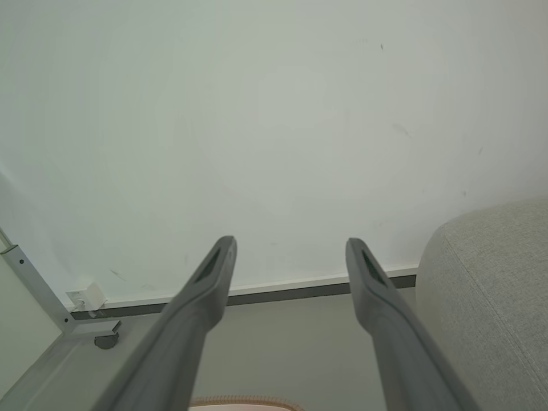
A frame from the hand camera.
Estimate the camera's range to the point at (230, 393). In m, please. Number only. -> 0.61
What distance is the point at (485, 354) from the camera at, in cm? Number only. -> 25
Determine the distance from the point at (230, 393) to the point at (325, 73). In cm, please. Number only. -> 72
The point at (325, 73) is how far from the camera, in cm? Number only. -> 57
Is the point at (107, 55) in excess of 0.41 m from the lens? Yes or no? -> Yes
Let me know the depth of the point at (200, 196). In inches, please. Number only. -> 29
